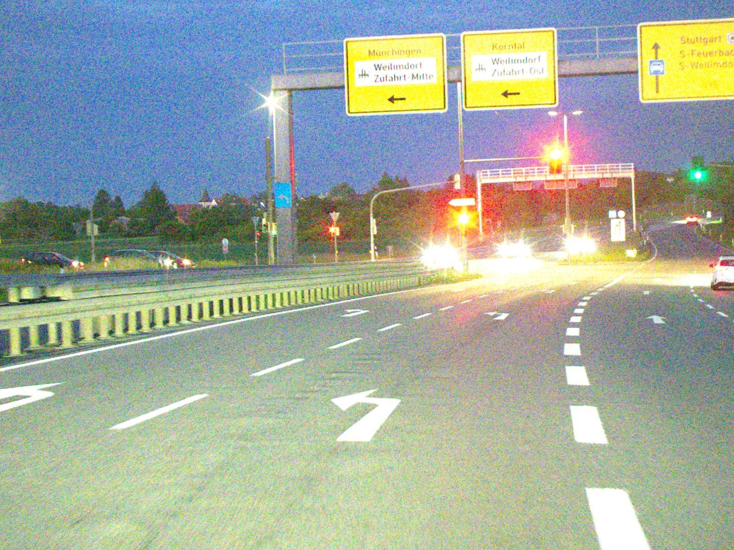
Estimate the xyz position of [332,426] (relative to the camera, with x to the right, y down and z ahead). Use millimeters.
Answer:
(-315, 1351, 14780)

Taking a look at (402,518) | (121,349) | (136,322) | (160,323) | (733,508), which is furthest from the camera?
(160,323)

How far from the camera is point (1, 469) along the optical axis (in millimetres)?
11636

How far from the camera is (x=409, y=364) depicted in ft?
78.1

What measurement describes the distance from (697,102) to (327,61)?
36.4 feet

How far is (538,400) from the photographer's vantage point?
1818 cm

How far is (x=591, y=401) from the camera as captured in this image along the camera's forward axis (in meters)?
18.1

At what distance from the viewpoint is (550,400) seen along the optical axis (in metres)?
18.2

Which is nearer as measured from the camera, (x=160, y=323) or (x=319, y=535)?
(x=319, y=535)

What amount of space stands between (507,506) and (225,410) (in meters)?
6.28

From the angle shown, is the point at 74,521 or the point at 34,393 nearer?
the point at 74,521

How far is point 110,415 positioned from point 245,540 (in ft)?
22.6

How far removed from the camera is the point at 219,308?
3601 centimetres

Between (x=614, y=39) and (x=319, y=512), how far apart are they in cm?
4016

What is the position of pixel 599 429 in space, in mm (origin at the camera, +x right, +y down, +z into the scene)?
(2115, 1400, 15070)

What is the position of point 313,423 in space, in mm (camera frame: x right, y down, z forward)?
(-491, 1346, 15045)

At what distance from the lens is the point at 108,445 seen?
43.3 ft

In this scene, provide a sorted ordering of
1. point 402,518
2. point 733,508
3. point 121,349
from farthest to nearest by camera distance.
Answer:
point 121,349, point 733,508, point 402,518

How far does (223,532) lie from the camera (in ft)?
29.8

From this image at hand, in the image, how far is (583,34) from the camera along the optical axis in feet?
160

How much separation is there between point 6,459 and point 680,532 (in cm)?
532

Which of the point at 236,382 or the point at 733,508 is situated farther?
the point at 236,382

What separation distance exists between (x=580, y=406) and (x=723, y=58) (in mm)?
31669
